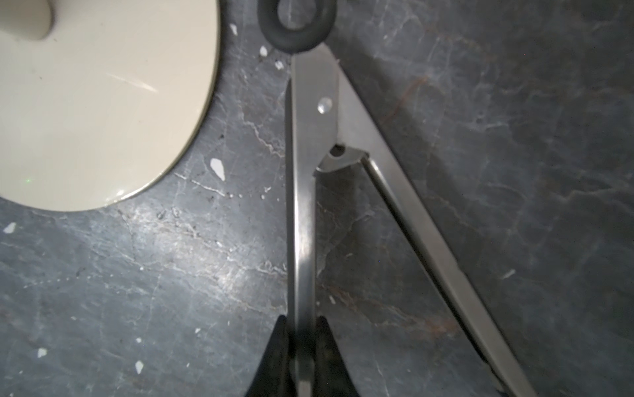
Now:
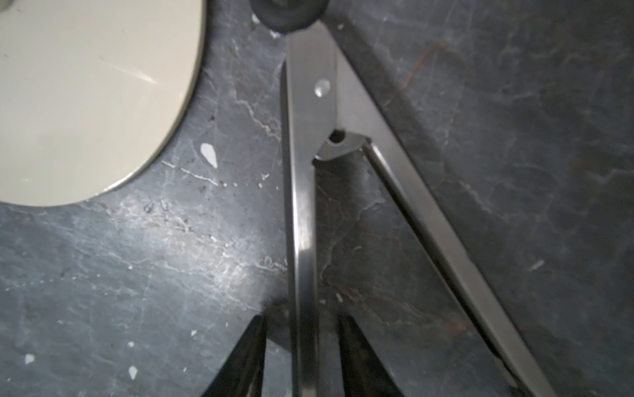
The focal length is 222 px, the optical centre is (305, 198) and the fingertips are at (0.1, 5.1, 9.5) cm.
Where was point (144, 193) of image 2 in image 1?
[157, 201]
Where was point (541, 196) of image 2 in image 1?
[511, 213]
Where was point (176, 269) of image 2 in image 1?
[183, 271]
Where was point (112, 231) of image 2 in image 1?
[126, 234]
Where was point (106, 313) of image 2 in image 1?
[117, 310]
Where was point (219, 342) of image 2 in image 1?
[221, 339]
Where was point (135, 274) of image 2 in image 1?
[146, 275]
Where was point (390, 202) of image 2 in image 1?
[382, 213]
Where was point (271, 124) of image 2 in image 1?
[274, 144]
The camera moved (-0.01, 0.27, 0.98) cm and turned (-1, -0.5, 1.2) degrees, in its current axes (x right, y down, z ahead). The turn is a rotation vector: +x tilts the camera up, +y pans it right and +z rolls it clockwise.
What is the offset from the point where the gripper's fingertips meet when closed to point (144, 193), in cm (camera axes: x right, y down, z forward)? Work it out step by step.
In image 1: (157, 201)
Lens distortion: small
Corrected for the turn = (157, 201) rotated by (1, 0.5, -1.2) degrees = (160, 200)
Shift in x = 160 - 144 = 16 px
Pixels from centre = 160 - 305 = -145 px
Depth = (focal length · move right - pixels from centre · move ahead) / shift = (222 · (-0.01) - (-145) · 0.98) / 16 = (-2.22 - (-142.1)) / 16 = 139.88 / 16 = 8.7 cm
Right of the camera = (x - centre x) · depth / focal length = (144 - 305) · 8.7 / 222 = -6.3 cm
Down from the camera = (y - centre y) · depth / focal length = (193 - 198) · 8.7 / 222 = -0.2 cm
Offset = (right, down, depth) - fingertips = (-6.3, -0.2, 8.7) - (0.1, 5.1, 9.5) = (-6.4, -5.3, -0.8) cm
Would the fingertips close on that exact spot? no
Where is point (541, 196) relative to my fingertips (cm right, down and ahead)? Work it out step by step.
In image 1: (511, 213)
Lens distortion: small
Corrected for the turn = (511, 213) rotated by (1, 0.5, -1.2) degrees = (515, 205)
Shift in x = 515 - 541 = -26 px
Pixels from centre = 515 - 305 = 210 px
Depth = (focal length · move right - pixels from centre · move ahead) / shift = (222 · (-0.01) - 210 · 0.98) / (-26) = (-2.22 - 205.8) / (-26) = -208.02 / (-26) = 8.0 cm
Right of the camera = (x - centre x) · depth / focal length = (541 - 305) · 8.0 / 222 = 8.5 cm
Down from the camera = (y - centre y) · depth / focal length = (196 - 198) · 8.0 / 222 = -0.1 cm
Offset = (right, down, depth) - fingertips = (8.5, -0.1, 8.0) - (0.1, 5.1, 9.5) = (8.4, -5.2, -1.5) cm
Would the fingertips close on that exact spot? no
